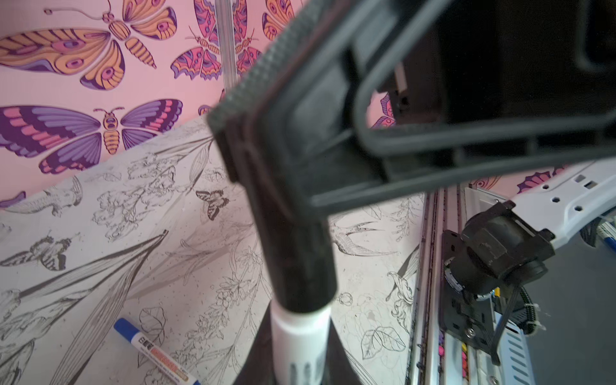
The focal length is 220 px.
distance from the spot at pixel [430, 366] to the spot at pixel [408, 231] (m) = 0.219
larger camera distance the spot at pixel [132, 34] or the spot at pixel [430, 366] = spot at pixel [132, 34]
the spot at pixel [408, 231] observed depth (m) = 0.452
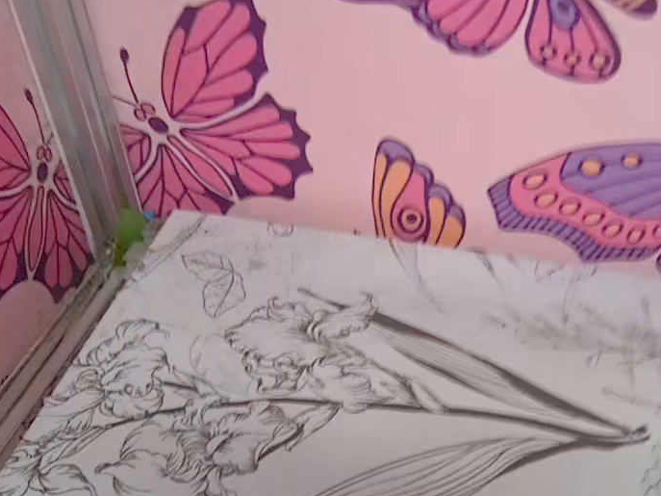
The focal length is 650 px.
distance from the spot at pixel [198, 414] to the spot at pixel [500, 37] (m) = 0.271
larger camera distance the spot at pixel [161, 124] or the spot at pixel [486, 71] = spot at pixel [161, 124]
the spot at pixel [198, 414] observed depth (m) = 0.362
